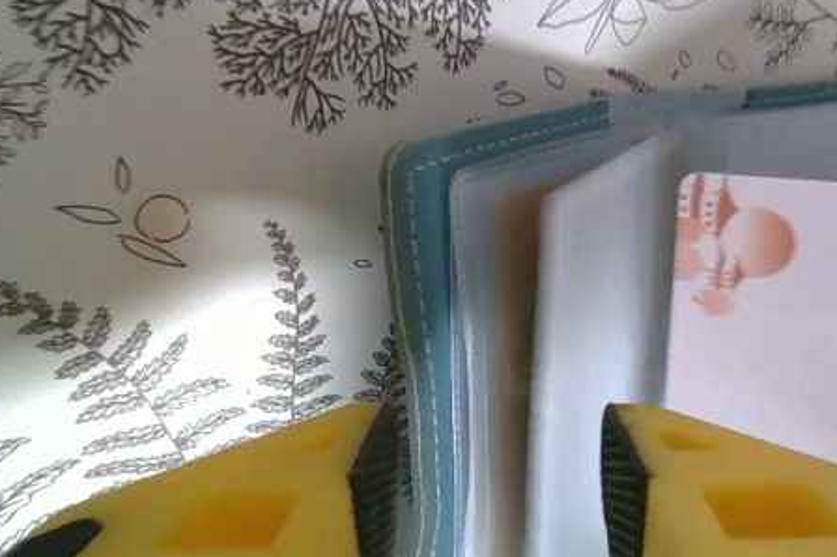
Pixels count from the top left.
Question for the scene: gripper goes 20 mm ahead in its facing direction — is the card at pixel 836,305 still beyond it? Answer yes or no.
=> Yes.
